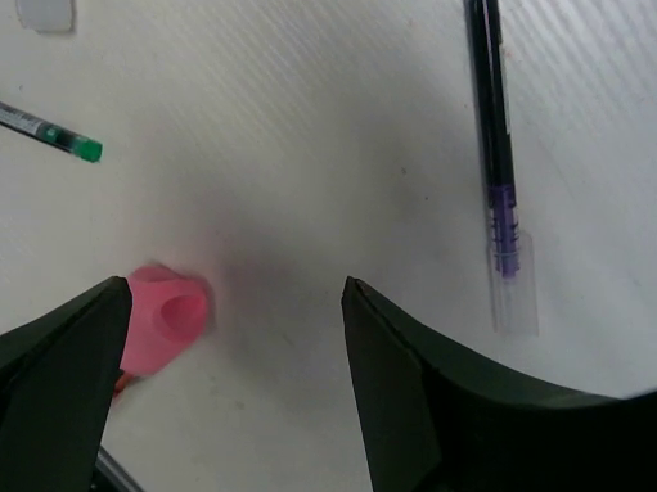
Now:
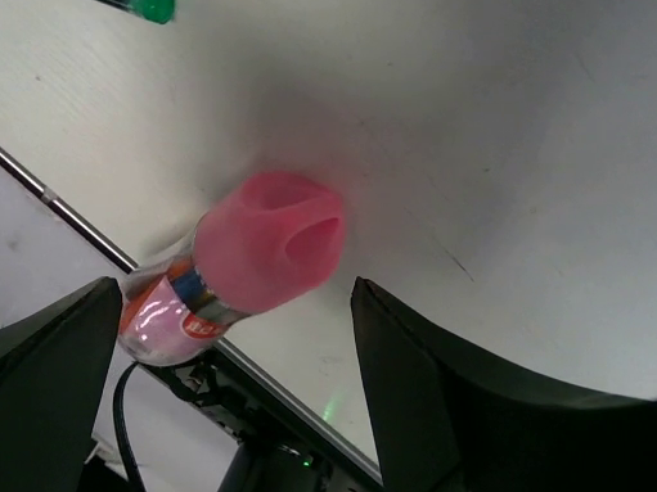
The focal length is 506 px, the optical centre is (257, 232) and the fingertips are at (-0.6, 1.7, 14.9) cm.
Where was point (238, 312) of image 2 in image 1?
[129, 376]
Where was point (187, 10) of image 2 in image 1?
[109, 155]
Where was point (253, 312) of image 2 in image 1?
[143, 375]
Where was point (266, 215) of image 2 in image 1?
[152, 286]
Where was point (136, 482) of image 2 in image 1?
out of view
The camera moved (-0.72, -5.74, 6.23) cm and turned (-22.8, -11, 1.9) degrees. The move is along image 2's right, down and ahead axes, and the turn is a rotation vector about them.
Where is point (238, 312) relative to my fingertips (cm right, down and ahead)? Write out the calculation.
In image 1: (129, 376)
Lens distortion: small
With the camera's turn undone = (129, 376) rotated by (22.8, 11, -1.9) degrees = (234, 171)
Shift in y = 171 − 312 = -141 px
Pixels from centre = 171 − 232 = -61 px
Depth = (focal length × move down − pixels from centre × move ahead) / shift = (506 × (-5.74) − (-61) × 6.23) / (-141) = (-2904.44 − (-380.03)) / (-141) = -2524.41 / (-141) = 17.9 cm
Right of the camera = (x − centre x) × depth / focal length = (238 − 257) × 17.9 / 506 = -0.7 cm
Down from the camera = (y − centre y) × depth / focal length = (312 − 232) × 17.9 / 506 = 2.8 cm
Offset = (right, down, depth) − fingertips = (-0.7, 2.8, 17.9) − (-0.6, 1.7, 14.9) = (-0.1, 1.1, 3.0) cm
Would the fingertips close on that exact spot? no
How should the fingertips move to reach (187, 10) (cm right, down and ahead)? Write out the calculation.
In image 1: (109, 155)
Lens distortion: small
With the camera's turn undone = (109, 155) rotated by (22.8, 11, -1.9) degrees = (191, -65)
Shift in y = -65 − 10 = -75 px
Pixels from centre = -65 − 232 = -297 px
Depth = (focal length × move down − pixels from centre × move ahead) / shift = (506 × (-5.74) − (-297) × 6.23) / (-75) = (-2904.44 − (-1850.31)) / (-75) = -1054.13 / (-75) = 14.1 cm
Right of the camera = (x − centre x) × depth / focal length = (187 − 257) × 14.1 / 506 = -2.0 cm
Down from the camera = (y − centre y) × depth / focal length = (10 − 232) × 14.1 / 506 = -6.2 cm
Offset = (right, down, depth) − fingertips = (-2.0, -6.2, 14.1) − (-0.6, 1.7, 14.9) = (-1.4, -7.9, -0.8) cm
Would the fingertips close on that exact spot? no
